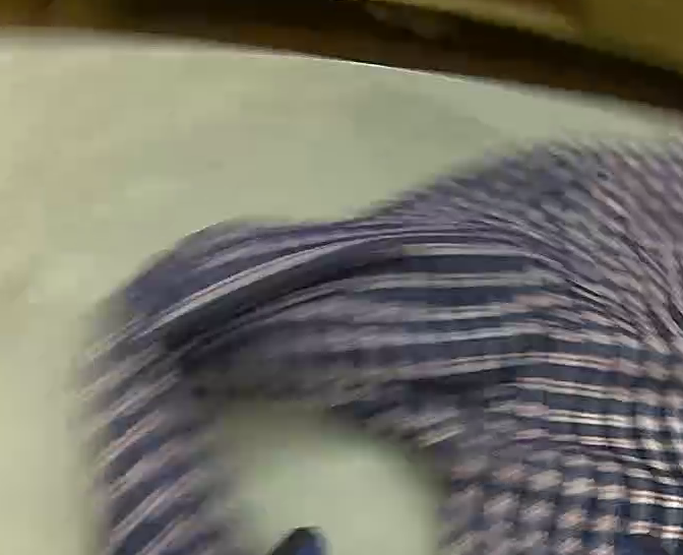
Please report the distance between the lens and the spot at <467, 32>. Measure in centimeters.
around 141.0 cm
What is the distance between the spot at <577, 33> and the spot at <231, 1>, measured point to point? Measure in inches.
around 28.0 in
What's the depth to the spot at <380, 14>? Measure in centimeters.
around 143.8 cm
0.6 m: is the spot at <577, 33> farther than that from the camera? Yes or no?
yes
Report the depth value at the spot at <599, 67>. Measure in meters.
around 1.346 m
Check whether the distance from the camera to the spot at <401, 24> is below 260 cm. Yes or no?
yes
